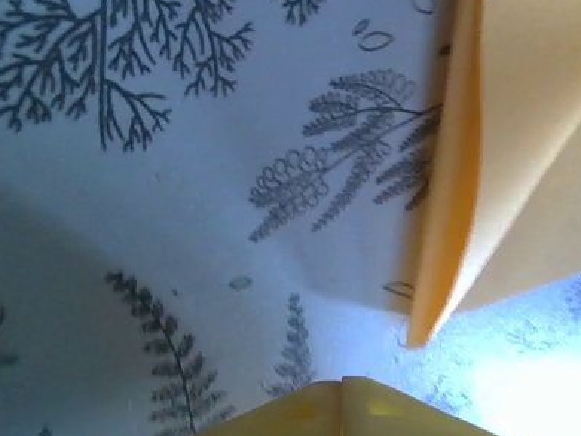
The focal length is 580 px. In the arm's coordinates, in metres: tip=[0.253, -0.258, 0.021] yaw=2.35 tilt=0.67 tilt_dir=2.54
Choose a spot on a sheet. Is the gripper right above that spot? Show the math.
Sheet: at (550, 124)
Spot straight below the gripper: (319, 389)
Offset right in the picture ~ 0.052 m
Offset up in the picture ~ 0.040 m
Picture right, in the arm's axes = (cos(yaw), sin(yaw)) = (cos(2.35), sin(2.35)) = (-0.703, 0.711)
Picture up, in the arm's axes = (-sin(yaw), cos(yaw)) = (-0.711, -0.703)
Move = offset right * picture right + offset up * picture up = 0.052 * (-0.703, 0.711) + 0.040 * (-0.711, -0.703) = (-0.065, 0.009) m
Target = tip + move = (0.253, -0.258) + (-0.065, 0.009) = (0.188, -0.249) m
Distance to move = sqrt((-0.065)**2 + 0.009**2) = 0.066 m
Lined up (within 0.02 m)? 0.066 >= 0.02, so no
